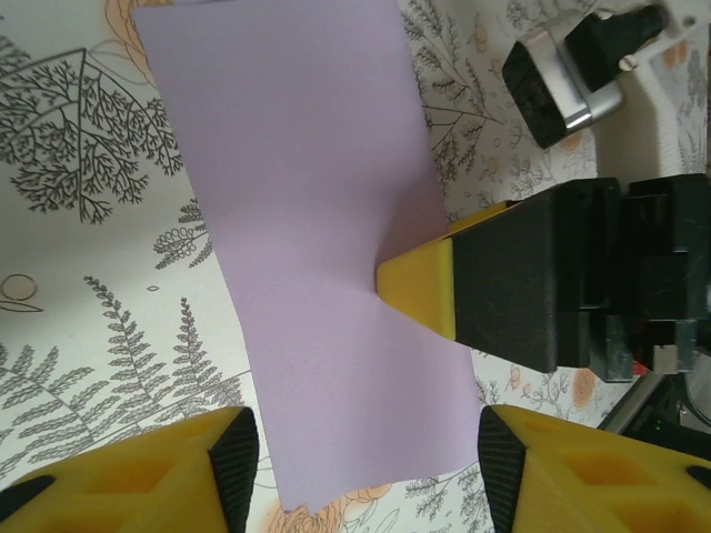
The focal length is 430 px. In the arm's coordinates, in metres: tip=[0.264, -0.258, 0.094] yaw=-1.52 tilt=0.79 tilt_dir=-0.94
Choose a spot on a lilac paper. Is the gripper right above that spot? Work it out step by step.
Lilac paper: pixel (292, 100)
Going straight down, the gripper lands at: (225, 357)
Gap right in the image ≈ 0.028 m
Gap up in the image ≈ 0.093 m
Image right, in the arm's axes = (cos(yaw), sin(yaw)) = (cos(-1.52), sin(-1.52)) = (0.051, -0.999)
Image up, in the arm's axes = (-sin(yaw), cos(yaw)) = (0.999, 0.051)
Move = gap right × image right + gap up × image up = 0.028 × (0.051, -0.999) + 0.093 × (0.999, 0.051) = (0.094, -0.023) m
New position = tip + move = (0.264, -0.258) + (0.094, -0.023) = (0.358, -0.281) m
Distance to move = √(0.094² + (-0.023)²) = 0.097 m
Lined up (within 0.02 m)? 0.097 ≥ 0.02, so no
